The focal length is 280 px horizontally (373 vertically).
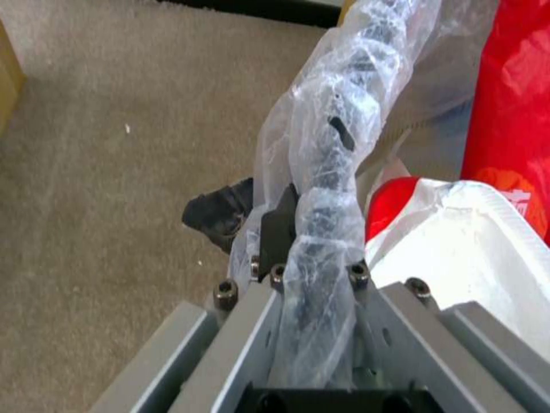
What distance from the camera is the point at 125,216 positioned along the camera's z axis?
0.42 meters

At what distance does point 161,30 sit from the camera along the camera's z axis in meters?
0.67

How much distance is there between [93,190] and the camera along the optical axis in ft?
1.42

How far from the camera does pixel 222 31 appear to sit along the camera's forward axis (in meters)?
0.73

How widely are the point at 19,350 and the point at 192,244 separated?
21.6 centimetres

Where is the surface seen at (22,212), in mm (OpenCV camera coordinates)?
(-356, 8, 396)

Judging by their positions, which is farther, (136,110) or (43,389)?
(136,110)

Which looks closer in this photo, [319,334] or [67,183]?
[319,334]

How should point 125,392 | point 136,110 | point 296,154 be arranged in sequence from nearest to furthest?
point 125,392 → point 296,154 → point 136,110

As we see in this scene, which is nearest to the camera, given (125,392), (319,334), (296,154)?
(125,392)

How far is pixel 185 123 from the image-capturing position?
0.54m

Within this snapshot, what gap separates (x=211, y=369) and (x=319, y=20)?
0.88 metres

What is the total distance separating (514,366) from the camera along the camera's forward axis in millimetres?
64

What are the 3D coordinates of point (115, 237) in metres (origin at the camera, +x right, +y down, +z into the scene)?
(-0.229, 0.035, 0.405)

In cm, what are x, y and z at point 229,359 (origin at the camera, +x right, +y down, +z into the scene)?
(-1.1, 2.9, 6.9)

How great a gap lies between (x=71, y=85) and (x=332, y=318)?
0.62 m

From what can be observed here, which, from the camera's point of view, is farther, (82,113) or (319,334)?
(82,113)

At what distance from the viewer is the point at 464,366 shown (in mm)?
64

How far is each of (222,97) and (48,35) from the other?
368 millimetres

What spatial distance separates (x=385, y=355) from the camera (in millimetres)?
85

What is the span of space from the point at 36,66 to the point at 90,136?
0.596 ft

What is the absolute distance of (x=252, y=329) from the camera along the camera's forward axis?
7.7 centimetres

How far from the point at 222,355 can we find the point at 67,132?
540mm
